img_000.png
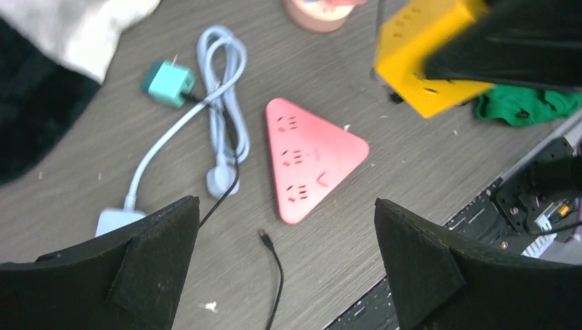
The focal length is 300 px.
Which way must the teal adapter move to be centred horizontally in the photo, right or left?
right
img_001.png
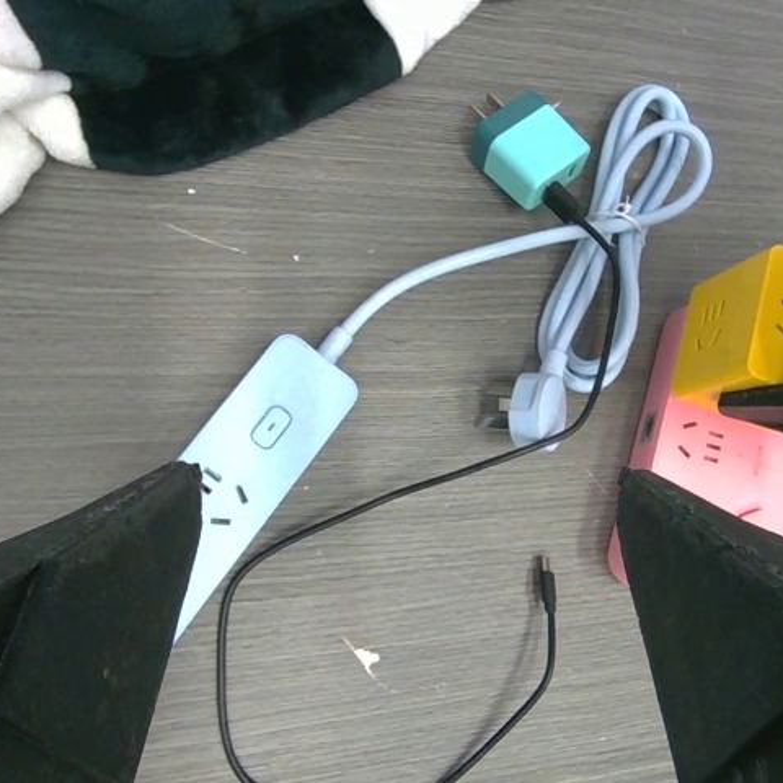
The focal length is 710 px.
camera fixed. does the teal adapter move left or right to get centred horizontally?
left
